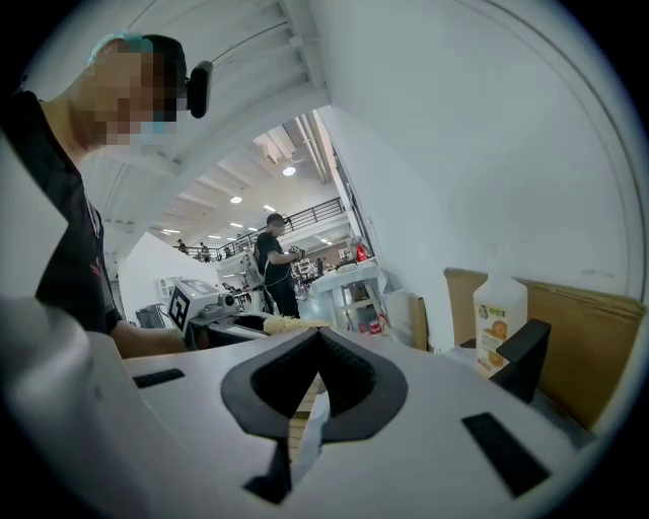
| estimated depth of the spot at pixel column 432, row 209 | 52.1 centimetres |
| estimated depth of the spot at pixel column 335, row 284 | 135.1 centimetres |
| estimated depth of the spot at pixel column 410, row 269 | 98.9 centimetres |
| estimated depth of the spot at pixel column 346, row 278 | 133.6 centimetres |
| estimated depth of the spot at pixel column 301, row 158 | 535.1 centimetres |
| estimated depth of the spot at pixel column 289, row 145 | 469.7 centimetres |
